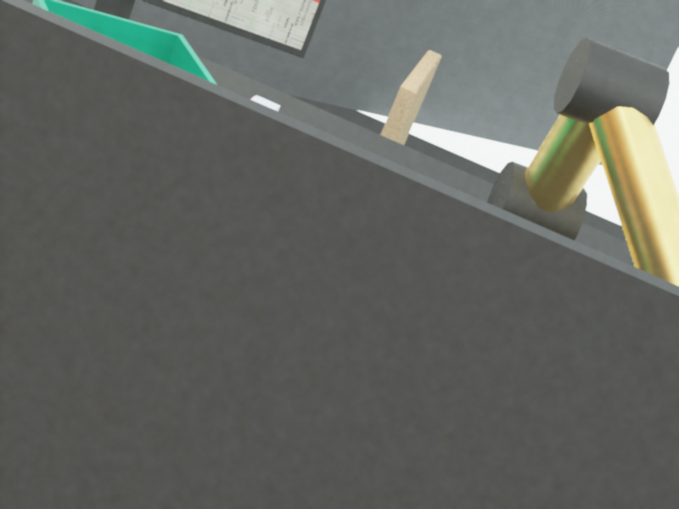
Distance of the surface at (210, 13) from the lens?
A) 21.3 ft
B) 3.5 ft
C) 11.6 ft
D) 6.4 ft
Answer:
D
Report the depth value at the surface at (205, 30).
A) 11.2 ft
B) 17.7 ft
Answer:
B
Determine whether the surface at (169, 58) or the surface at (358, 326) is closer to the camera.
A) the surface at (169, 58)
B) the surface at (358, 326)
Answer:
B
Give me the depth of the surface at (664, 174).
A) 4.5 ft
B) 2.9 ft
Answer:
A
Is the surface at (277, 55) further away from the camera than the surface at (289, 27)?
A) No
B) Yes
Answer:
B
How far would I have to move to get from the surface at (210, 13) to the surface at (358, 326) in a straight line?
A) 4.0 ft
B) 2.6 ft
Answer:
A
